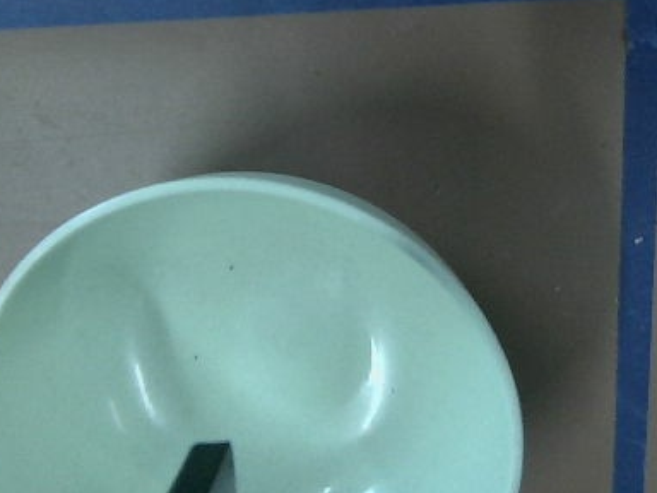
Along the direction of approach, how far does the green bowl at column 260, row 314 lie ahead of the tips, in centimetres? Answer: about 7.9 cm
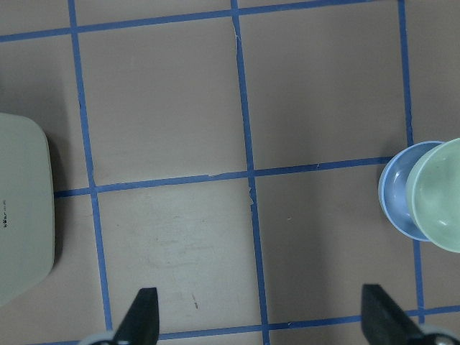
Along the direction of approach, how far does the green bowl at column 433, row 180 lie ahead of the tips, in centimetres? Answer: about 30.6 cm
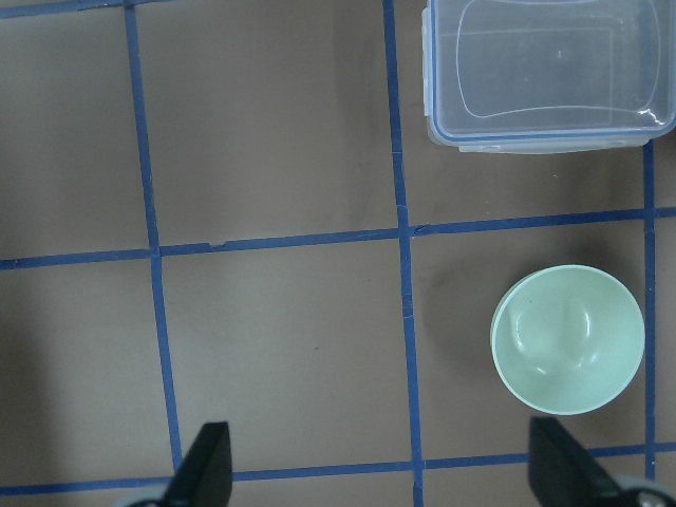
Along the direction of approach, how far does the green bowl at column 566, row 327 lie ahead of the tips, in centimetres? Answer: about 31.8 cm
